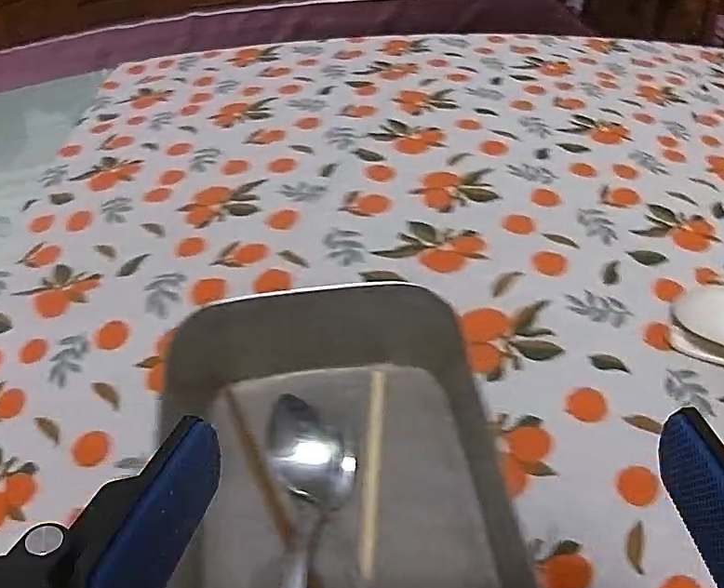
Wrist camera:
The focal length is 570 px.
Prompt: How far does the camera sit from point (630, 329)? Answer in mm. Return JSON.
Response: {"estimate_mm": 290}

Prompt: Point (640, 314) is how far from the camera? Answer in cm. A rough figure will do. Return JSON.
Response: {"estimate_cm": 30}

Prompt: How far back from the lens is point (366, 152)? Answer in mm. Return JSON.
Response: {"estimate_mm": 429}

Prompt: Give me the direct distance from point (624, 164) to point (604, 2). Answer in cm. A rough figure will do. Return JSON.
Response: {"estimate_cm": 70}

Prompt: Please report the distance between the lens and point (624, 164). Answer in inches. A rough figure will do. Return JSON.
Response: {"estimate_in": 16}

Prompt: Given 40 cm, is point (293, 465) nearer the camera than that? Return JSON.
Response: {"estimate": true}

